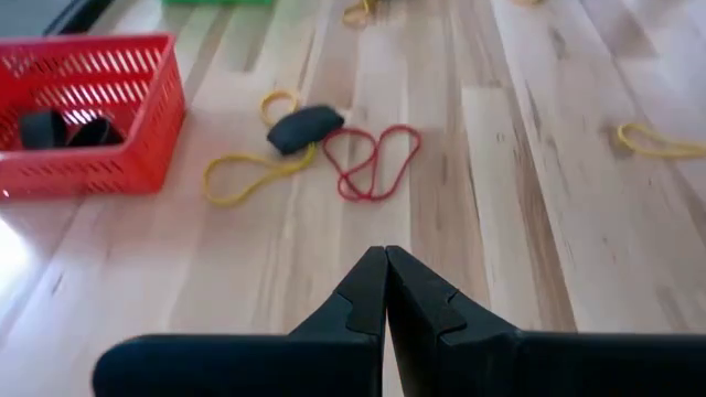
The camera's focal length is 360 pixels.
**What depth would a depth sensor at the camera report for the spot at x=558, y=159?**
around 25.1 centimetres

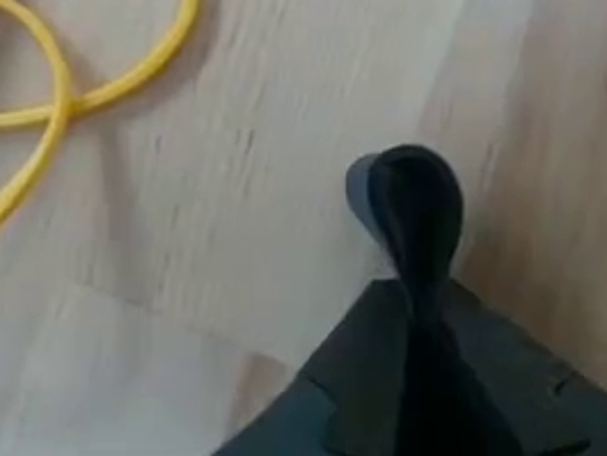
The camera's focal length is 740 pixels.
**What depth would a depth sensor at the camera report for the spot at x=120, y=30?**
around 11.7 centimetres

